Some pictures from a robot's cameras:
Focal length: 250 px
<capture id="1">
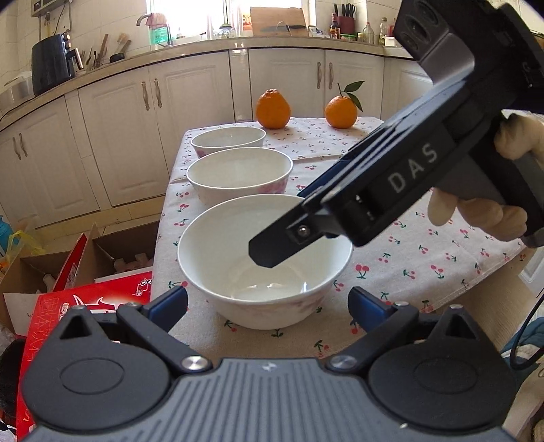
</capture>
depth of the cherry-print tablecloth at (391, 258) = 21.7 centimeters
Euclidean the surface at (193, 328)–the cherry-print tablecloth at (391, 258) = 18.1 centimeters
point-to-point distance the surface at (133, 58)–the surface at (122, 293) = 102.2 centimeters
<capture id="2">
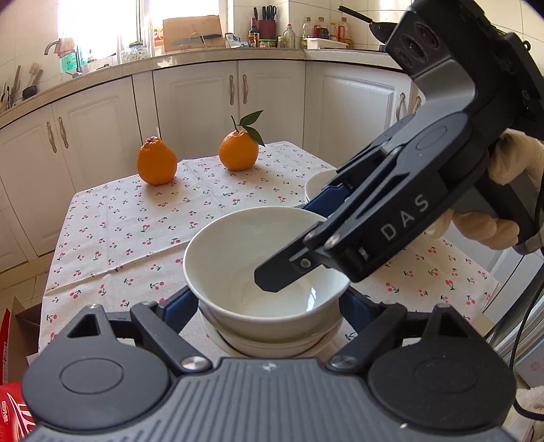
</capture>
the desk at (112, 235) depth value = 34.1 centimeters
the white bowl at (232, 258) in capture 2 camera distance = 18.3 centimeters
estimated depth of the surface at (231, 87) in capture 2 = 103.2 centimeters
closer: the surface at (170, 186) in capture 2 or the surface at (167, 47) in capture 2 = the surface at (170, 186) in capture 2
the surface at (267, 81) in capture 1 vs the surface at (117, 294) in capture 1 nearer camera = the surface at (117, 294) in capture 1
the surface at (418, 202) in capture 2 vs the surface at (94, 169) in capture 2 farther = the surface at (94, 169) in capture 2
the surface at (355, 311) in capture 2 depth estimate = 11.1 centimeters
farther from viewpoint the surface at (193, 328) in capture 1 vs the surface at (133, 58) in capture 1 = the surface at (133, 58) in capture 1
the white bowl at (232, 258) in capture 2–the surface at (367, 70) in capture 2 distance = 100.2 centimeters
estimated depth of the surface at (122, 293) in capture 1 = 36.1 centimeters
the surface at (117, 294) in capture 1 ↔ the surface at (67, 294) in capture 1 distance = 13.0 centimeters
